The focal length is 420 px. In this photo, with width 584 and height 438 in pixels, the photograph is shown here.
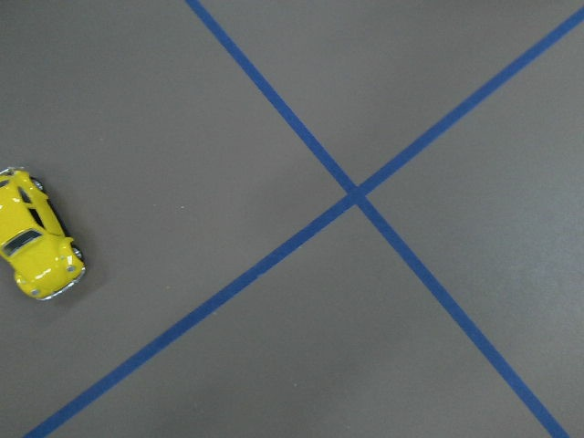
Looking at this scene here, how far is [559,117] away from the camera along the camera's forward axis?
14.00 inches

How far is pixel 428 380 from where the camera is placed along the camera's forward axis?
1.032 ft

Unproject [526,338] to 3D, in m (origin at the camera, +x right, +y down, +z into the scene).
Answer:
(0.178, 0.092, 0.319)

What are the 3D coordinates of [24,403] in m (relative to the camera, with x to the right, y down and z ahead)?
(-0.208, 0.145, 0.325)

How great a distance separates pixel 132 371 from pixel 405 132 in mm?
295

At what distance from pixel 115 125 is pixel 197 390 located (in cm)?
23.4

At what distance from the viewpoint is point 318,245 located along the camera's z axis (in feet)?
1.114

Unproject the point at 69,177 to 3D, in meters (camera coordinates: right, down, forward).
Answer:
(-0.192, -0.034, 0.363)

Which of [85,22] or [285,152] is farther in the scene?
[85,22]

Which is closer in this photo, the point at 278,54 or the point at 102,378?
the point at 102,378

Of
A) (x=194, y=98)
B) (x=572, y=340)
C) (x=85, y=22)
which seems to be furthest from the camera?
(x=85, y=22)

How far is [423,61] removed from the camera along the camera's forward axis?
1.229ft

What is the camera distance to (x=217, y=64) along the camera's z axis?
379 mm

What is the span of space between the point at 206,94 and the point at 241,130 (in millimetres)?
47

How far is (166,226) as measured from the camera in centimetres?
34.8

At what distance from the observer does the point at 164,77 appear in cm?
37.9

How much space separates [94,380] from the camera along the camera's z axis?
0.326 meters

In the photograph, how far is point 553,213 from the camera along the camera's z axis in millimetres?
338

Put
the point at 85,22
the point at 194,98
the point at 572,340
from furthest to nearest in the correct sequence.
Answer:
1. the point at 85,22
2. the point at 194,98
3. the point at 572,340

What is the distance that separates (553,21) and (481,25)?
6.4 centimetres

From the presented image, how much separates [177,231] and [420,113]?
0.230m

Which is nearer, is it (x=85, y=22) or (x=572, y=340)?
(x=572, y=340)

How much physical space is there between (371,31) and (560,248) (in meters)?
0.244
